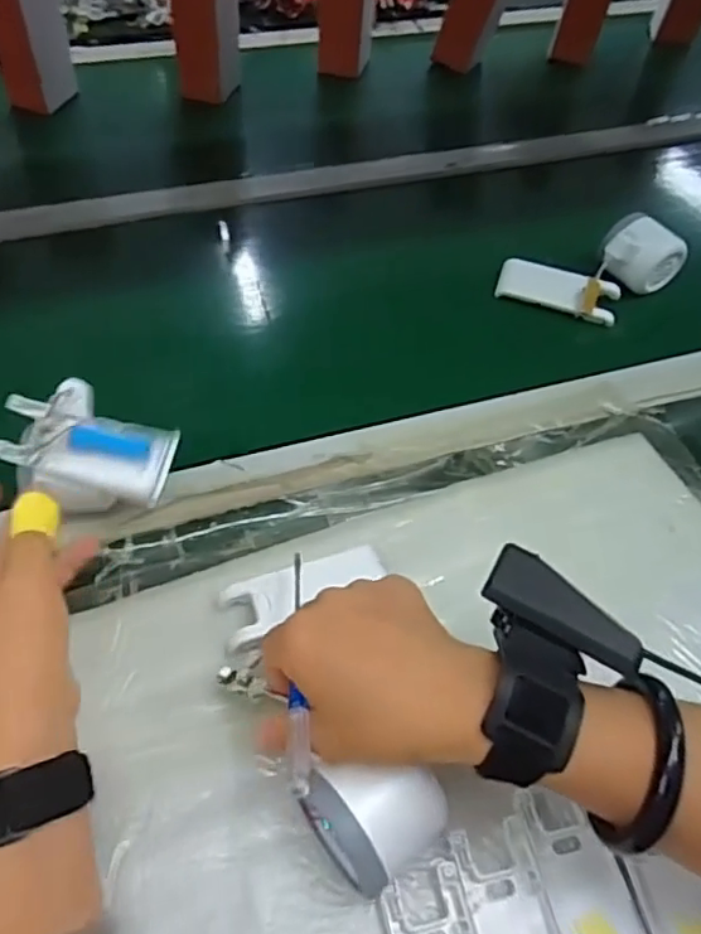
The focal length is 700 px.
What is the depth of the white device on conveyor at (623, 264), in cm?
62.2
